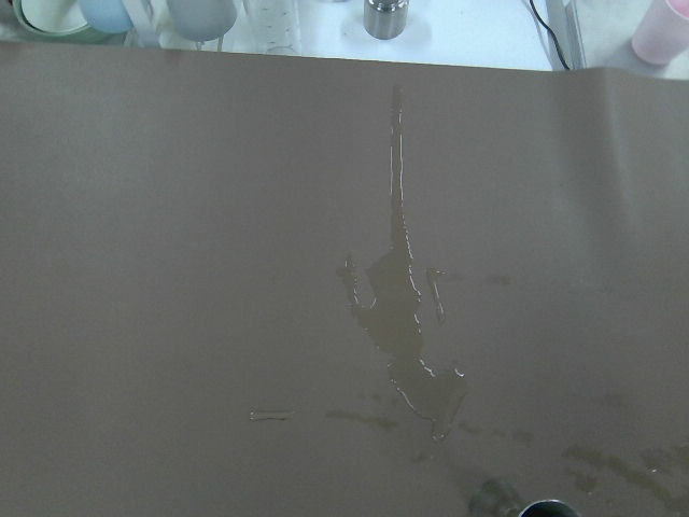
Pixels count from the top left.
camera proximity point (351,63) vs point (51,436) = point (51,436)
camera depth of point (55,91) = 52.0cm
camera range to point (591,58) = 60.3cm
